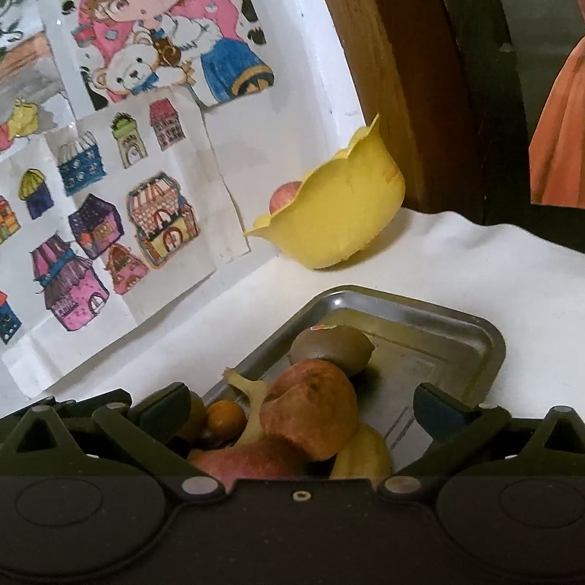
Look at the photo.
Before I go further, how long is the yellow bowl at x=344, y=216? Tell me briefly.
around 167 mm

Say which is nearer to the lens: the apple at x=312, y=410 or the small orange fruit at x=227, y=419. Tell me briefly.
The closer one is the apple.

